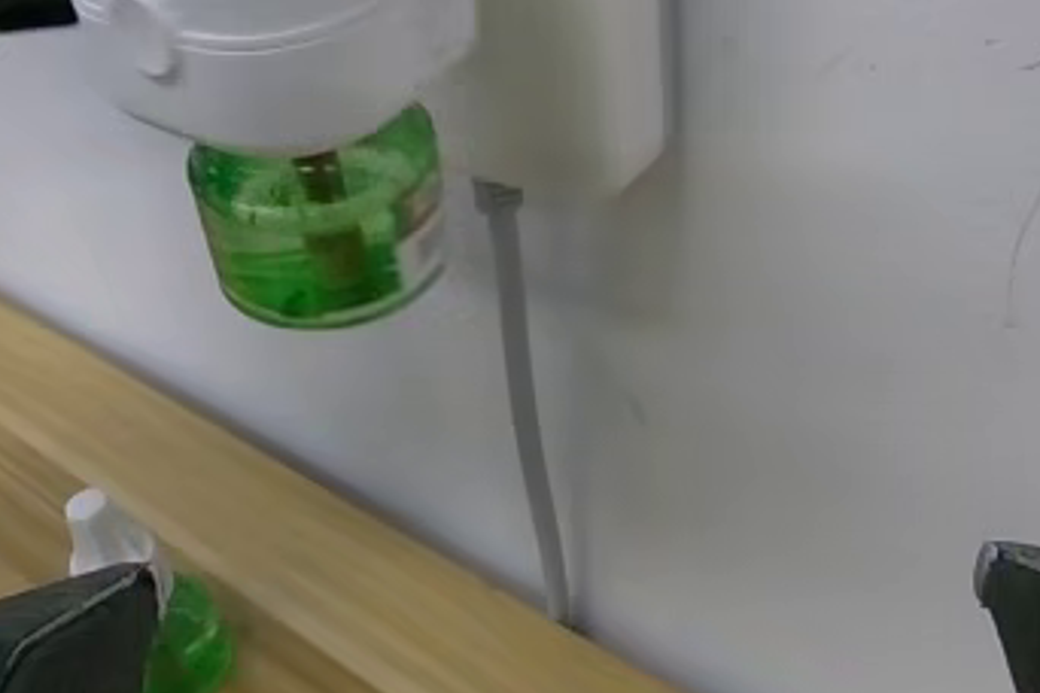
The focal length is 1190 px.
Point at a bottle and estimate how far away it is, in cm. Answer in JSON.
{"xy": [329, 238], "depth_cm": 19.9}
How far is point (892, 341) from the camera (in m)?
0.22
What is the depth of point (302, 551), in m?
0.39
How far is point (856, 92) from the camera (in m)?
0.20
